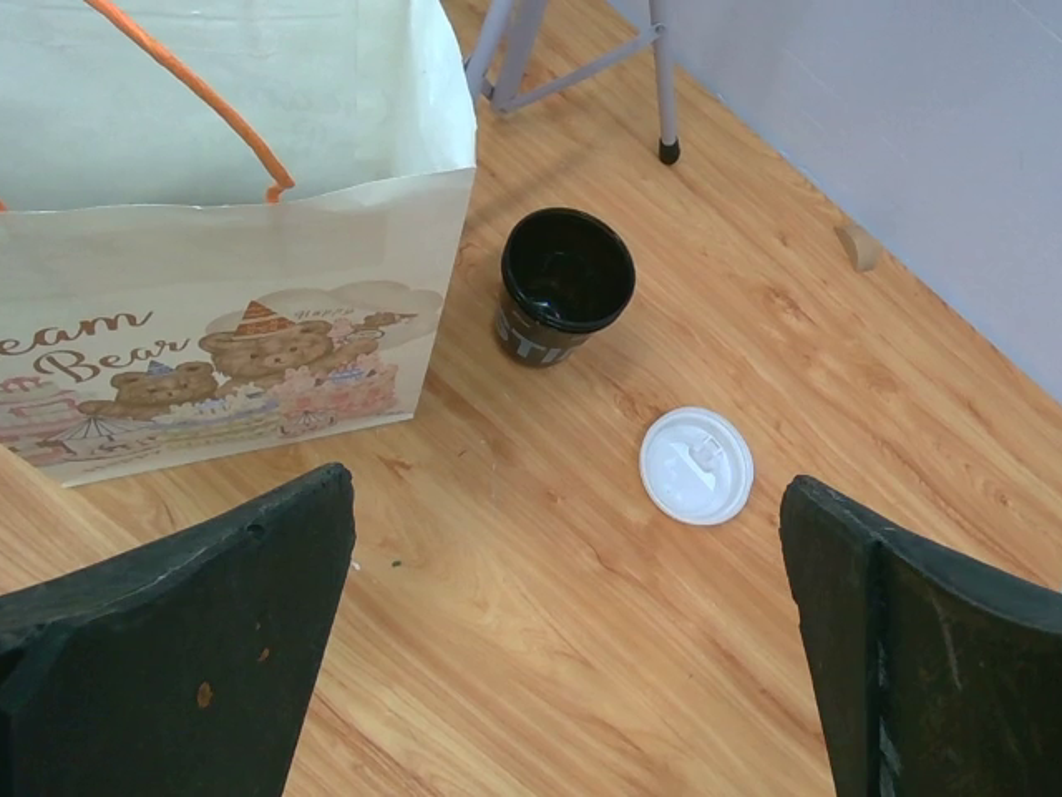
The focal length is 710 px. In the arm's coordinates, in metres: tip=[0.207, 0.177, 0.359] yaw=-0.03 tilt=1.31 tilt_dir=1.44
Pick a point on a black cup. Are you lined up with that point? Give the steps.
Black cup: pixel (568, 266)
Spot straight below the gripper: (404, 634)
Gap right in the image ≈ 0.085 m
Gap up in the image ≈ 0.251 m
Image right, in the arm's axes = (cos(yaw), sin(yaw)) = (cos(-0.03), sin(-0.03)) = (1.000, -0.030)
Image up, in the arm's axes = (-sin(yaw), cos(yaw)) = (0.030, 1.000)
Move = gap right · image right + gap up · image up = 0.085 · (1.000, -0.030) + 0.251 · (0.030, 1.000) = (0.093, 0.248) m
Goal = tip + move = (0.207, 0.177) + (0.093, 0.248) = (0.300, 0.425) m
Length of the move = √(0.093² + 0.248²) = 0.265 m
Lined up (within 0.02 m)? 0.265 ≥ 0.02, so no
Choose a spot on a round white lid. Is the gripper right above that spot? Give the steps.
Round white lid: pixel (696, 455)
Spot straight below the gripper: (404, 634)
Gap right in the image ≈ 0.209 m
Gap up in the image ≈ 0.139 m
Image right, in the arm's axes = (cos(yaw), sin(yaw)) = (cos(-0.03), sin(-0.03)) = (1.000, -0.030)
Image up, in the arm's axes = (-sin(yaw), cos(yaw)) = (0.030, 1.000)
Move = gap right · image right + gap up · image up = 0.209 · (1.000, -0.030) + 0.139 · (0.030, 1.000) = (0.213, 0.133) m
Goal = tip + move = (0.207, 0.177) + (0.213, 0.133) = (0.420, 0.310) m
Length of the move = √(0.213² + 0.133²) = 0.251 m
Lined up (within 0.02 m)? 0.251 ≥ 0.02, so no
